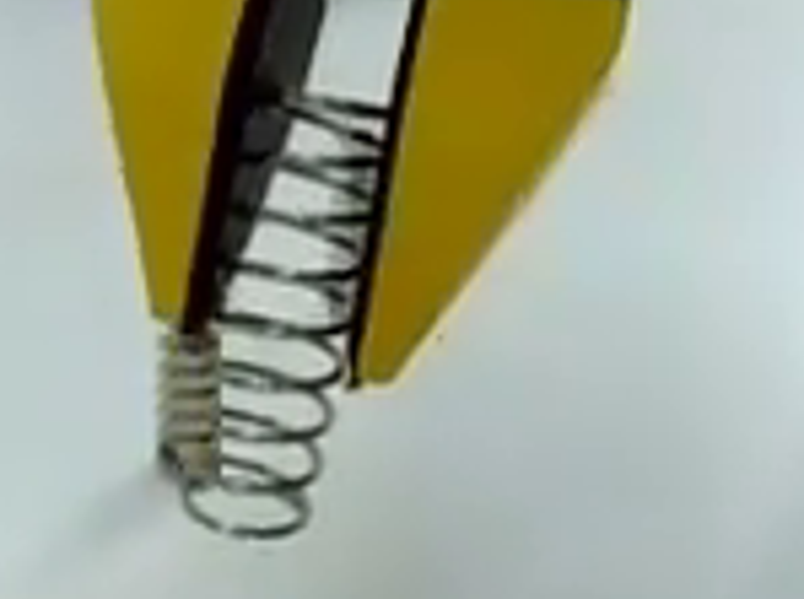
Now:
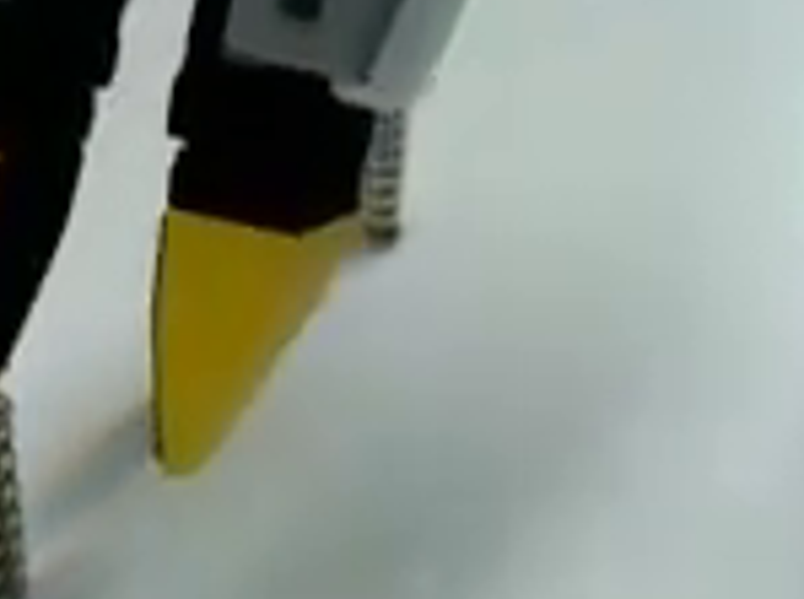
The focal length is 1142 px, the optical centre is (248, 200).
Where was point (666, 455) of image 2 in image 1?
[671, 502]
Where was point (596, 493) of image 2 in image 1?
[603, 540]
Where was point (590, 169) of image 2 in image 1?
[588, 225]
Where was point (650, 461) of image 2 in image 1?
[655, 507]
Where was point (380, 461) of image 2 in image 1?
[388, 512]
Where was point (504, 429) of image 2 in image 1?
[510, 479]
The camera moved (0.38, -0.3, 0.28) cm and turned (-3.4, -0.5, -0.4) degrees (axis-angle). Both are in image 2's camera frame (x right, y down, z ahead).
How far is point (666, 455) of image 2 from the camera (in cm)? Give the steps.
Match in image 1: (671, 502)
Lens distortion: too large to triangulate
Depth by eye ≈ 25.3 cm
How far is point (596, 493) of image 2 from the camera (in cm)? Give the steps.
Match in image 1: (603, 540)
Lens distortion: too large to triangulate
Depth by eye ≈ 24.2 cm
